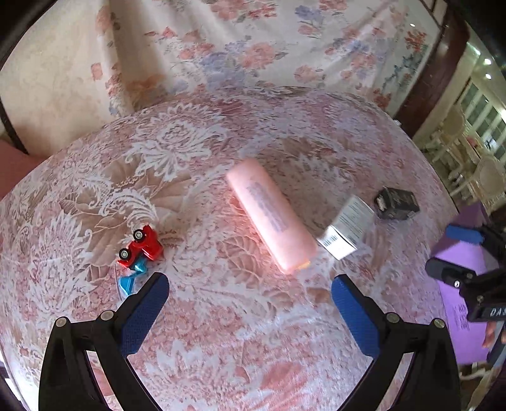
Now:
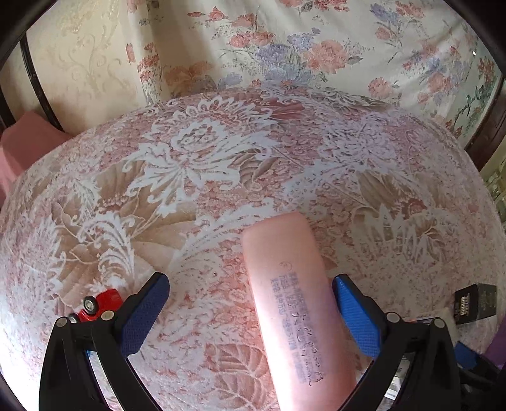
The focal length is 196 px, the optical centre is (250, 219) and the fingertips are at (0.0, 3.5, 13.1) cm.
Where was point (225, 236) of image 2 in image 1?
[211, 182]
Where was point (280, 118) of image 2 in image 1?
[228, 113]
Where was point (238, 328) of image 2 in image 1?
[232, 228]
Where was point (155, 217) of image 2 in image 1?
[163, 182]
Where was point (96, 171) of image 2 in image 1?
[100, 168]
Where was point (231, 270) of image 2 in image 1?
[219, 198]
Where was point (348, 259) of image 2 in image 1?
[284, 182]
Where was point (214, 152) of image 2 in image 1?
[191, 140]
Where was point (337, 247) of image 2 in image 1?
[276, 177]
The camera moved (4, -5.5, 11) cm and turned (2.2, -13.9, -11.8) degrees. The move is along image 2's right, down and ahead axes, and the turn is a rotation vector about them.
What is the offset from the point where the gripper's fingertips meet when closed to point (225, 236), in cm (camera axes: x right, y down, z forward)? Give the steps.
Same point in image 1: (211, 182)
Lens distortion: small
Corrected for the turn = (211, 182) rotated by (-2.2, 13.9, 11.8) degrees = (266, 188)
Disparity in y = 188 - 236 = -48 px
Pixels from centre = 188 - 219 = -31 px
Depth = (focal length × move down - pixels from centre × move ahead) / disparity = (196 × (-5.5) - (-31) × 11) / (-48) = (-1078 - (-341)) / (-48) = -737 / (-48) = 15.4 cm
Right of the camera = (x - centre x) × depth / focal length = (225 - 250) × 15.4 / 196 = -2.0 cm
Down from the camera = (y - centre y) × depth / focal length = (236 - 219) × 15.4 / 196 = 1.3 cm
From the fingertips = (right, down, depth) - fingertips = (-2.0, 1.3, 15.4) - (0.0, 3.5, 13.1) = (-2.0, -2.2, 2.3) cm
Between the fingers? no
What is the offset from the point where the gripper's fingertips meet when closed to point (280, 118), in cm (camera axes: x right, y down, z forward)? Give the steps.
Same point in image 1: (228, 113)
Lens distortion: too large to triangulate
Depth ≈ 22.4 cm
Right of the camera ≈ 3.9 cm
Down from the camera ≈ -12.9 cm
From the fingertips = (right, down, depth) - fingertips = (3.9, -12.9, 22.4) - (0.0, 3.5, 13.1) = (3.9, -16.4, 9.3) cm
Between the fingers? no
